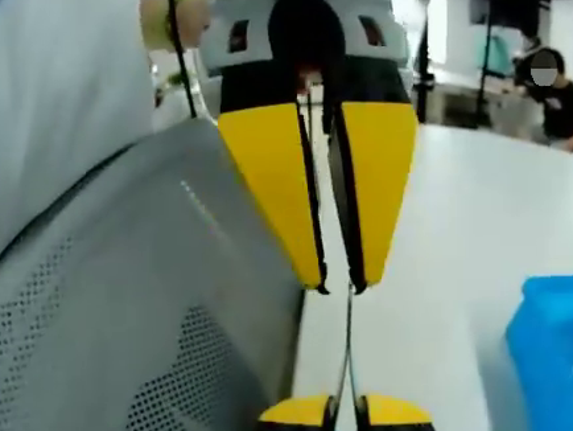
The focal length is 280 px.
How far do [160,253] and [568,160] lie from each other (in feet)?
2.76

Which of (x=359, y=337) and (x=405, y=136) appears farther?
(x=359, y=337)

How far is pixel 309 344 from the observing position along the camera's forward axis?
0.600 feet

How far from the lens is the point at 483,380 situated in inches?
5.04

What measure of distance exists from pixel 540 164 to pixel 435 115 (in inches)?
89.60

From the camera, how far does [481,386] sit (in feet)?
0.41

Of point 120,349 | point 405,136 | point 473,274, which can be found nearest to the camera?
point 405,136

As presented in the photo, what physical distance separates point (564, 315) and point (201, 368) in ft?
0.93

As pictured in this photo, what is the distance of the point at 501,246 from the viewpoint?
230 millimetres

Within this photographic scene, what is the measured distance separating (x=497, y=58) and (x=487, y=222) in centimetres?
164.8

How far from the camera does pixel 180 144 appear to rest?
0.616ft

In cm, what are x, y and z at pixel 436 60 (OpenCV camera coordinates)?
(192.9, -229.7, 310.4)

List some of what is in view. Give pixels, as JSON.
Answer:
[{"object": "thin tweezers", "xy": [346, 357]}]

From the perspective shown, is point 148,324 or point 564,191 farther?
point 564,191

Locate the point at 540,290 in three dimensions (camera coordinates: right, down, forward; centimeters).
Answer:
(17.2, 4.6, 12.8)

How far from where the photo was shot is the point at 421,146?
0.47 m

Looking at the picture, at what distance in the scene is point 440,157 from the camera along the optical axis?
0.42 meters

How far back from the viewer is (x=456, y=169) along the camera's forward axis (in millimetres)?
383
